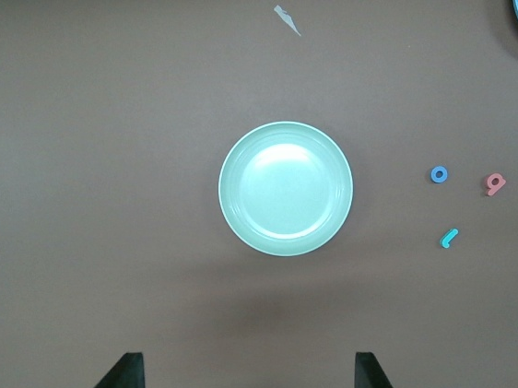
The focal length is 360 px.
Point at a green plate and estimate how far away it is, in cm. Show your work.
Pixel: (285, 180)
Edges: (218, 188), (352, 188)
Apparent size = 352 - 218 = 134 px
Actual size ~ 19.7 cm
Depth = focal length * actual size / apparent size = 360 * 19.7 / 134 = 52.9 cm
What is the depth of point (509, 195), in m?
0.55
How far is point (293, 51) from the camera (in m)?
0.52
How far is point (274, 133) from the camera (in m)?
0.53
